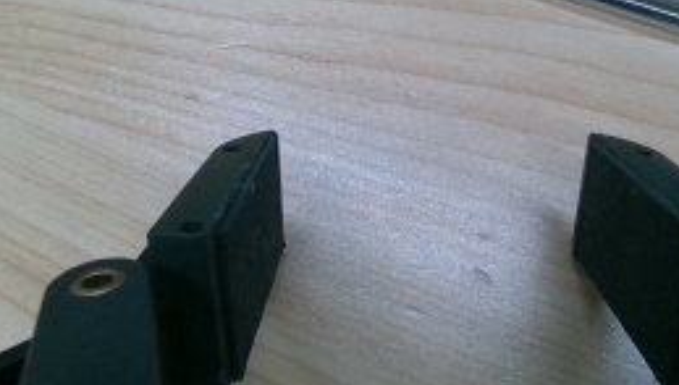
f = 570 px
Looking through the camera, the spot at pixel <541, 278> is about 0.101 m away.
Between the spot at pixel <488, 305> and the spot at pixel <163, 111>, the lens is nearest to the spot at pixel <488, 305>.
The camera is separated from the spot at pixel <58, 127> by 0.123 m.
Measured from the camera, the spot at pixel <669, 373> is 0.069 m away.
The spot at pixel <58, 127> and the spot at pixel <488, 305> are 0.094 m apart.
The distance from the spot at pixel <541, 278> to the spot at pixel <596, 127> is 0.036 m.
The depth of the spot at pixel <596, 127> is 0.114 m.
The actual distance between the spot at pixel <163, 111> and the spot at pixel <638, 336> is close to 0.098 m.
